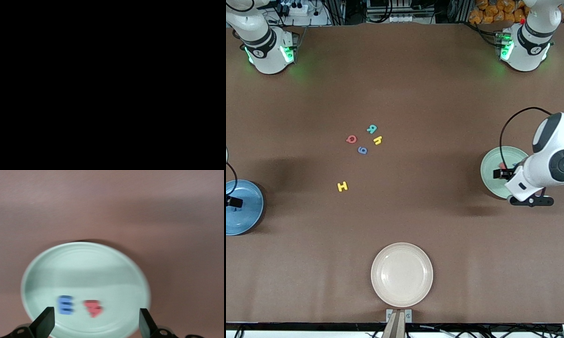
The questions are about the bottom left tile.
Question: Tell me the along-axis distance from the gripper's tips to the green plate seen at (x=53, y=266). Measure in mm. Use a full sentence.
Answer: Along the tool axis, the green plate seen at (x=53, y=266) sits beyond the tool tip by 72 millimeters.

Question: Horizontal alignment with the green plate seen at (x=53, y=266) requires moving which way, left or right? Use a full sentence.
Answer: Relative to the end effector, the green plate seen at (x=53, y=266) falls on the left.

